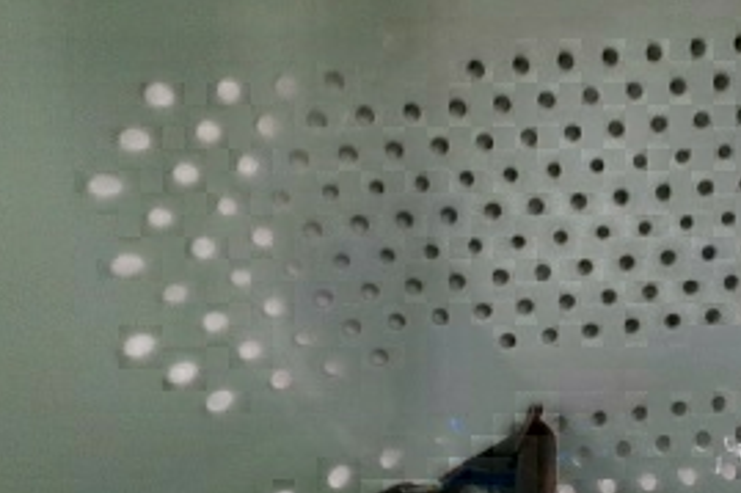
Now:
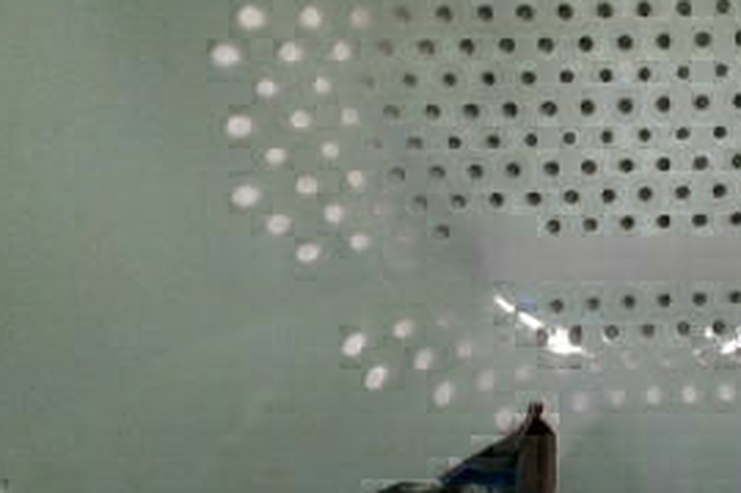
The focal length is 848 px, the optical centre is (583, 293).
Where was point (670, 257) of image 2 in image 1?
out of view
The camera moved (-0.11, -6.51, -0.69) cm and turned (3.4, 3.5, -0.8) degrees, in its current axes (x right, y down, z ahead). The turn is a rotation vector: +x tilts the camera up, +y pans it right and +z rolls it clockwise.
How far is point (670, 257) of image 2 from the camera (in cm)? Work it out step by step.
Same point in image 1: out of view, so can't triangulate
Estimated depth ≈ 18.4 cm
